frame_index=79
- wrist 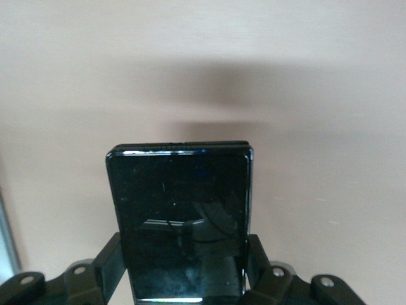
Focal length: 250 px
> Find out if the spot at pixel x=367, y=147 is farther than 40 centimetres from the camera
no
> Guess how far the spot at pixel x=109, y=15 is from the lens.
19.3 centimetres
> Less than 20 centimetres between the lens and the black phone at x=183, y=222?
yes
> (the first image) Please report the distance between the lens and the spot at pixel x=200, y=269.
13.9 centimetres
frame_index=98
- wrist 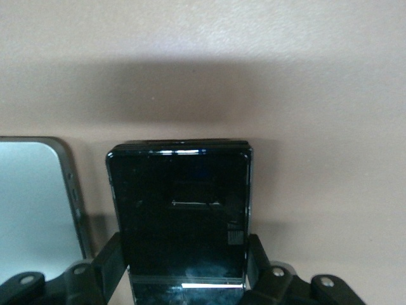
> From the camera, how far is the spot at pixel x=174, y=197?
12.4 centimetres
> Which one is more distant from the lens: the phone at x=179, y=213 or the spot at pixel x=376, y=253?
the spot at pixel x=376, y=253
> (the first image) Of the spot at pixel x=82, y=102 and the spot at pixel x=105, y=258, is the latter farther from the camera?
no
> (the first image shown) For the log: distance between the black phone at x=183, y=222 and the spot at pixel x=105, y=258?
4.2 centimetres
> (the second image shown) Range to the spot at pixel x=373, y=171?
13.0 centimetres
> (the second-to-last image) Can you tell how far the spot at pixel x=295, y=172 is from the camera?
22.3 centimetres
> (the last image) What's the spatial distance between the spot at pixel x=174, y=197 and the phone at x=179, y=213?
0.9 centimetres
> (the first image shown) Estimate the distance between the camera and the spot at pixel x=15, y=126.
24.0 centimetres
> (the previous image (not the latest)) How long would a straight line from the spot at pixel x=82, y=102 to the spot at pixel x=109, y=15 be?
7.9 centimetres
